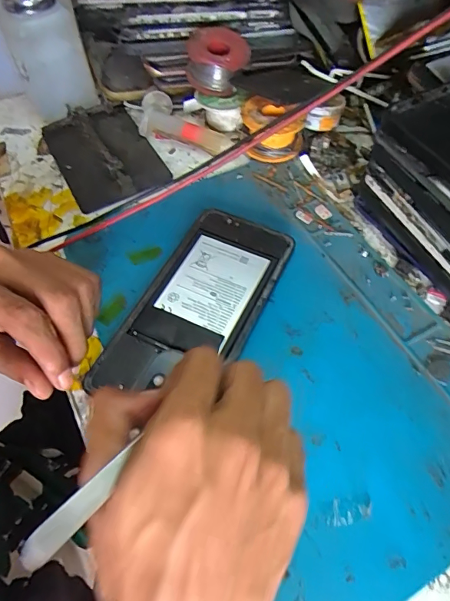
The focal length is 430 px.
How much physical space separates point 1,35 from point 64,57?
53mm

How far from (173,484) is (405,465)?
14.2 centimetres

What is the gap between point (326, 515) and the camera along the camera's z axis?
0.222 meters

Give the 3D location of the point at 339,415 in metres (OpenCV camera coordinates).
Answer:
(0.066, 0.066, 0.250)

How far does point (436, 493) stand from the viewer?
0.225 m

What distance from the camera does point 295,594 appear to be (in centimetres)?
20.3

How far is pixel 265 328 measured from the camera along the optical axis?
0.278m

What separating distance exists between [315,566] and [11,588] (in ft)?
0.769

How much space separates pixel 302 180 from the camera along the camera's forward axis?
0.358 meters

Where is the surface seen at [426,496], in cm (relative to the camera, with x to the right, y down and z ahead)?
(10.5, 10.2, 22.5)

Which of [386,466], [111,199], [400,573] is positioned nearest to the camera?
[400,573]

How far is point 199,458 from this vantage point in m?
0.160

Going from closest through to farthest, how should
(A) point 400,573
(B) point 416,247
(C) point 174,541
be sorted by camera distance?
(C) point 174,541 < (A) point 400,573 < (B) point 416,247

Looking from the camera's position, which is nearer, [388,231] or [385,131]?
[385,131]

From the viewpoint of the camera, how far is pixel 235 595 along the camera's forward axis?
0.503 feet

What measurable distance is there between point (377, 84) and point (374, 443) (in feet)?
1.040

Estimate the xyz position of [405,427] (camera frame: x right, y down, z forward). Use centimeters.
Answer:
(10.2, 7.2, 24.6)

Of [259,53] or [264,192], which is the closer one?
[264,192]

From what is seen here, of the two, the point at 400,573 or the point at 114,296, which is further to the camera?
the point at 114,296

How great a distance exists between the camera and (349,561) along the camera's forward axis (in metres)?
0.210

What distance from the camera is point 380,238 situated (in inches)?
12.71

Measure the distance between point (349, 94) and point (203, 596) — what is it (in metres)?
0.401

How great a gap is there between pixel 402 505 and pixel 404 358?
8.5 centimetres
